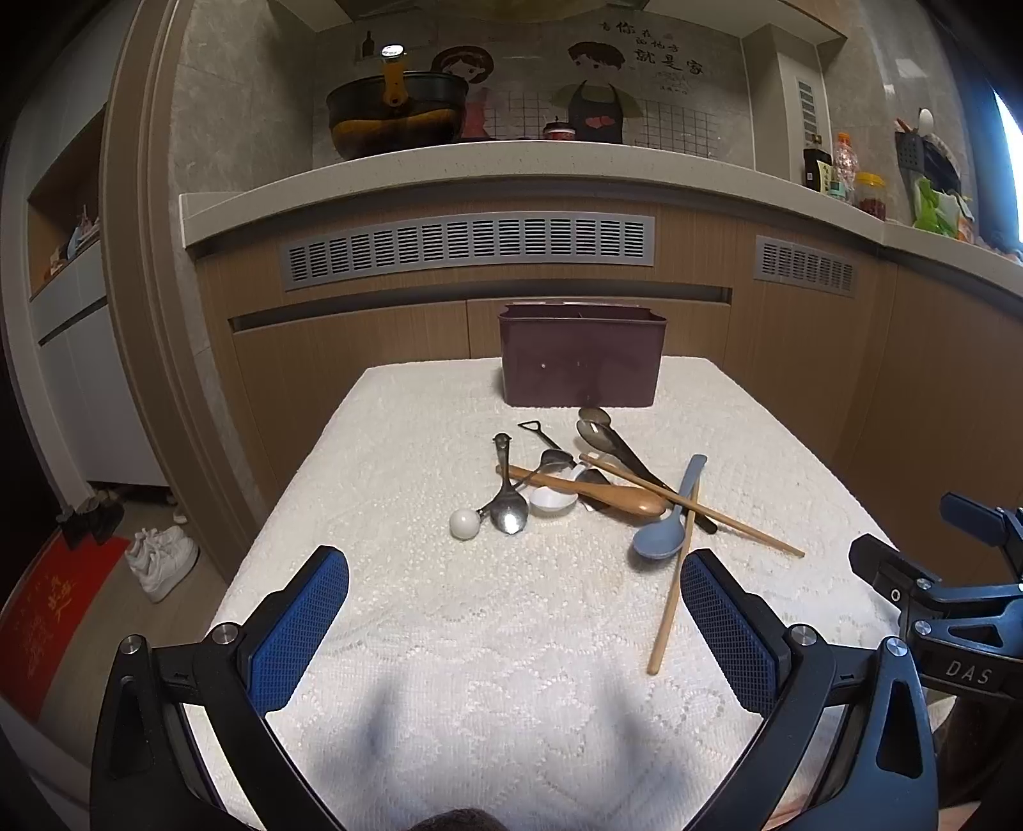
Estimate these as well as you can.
[request] Please state where the small white ball is relative to the camera as three numbers (x, y, z) in cm, using axes x right, y down, z forward.
[reply] -3.4, 6.4, 27.0
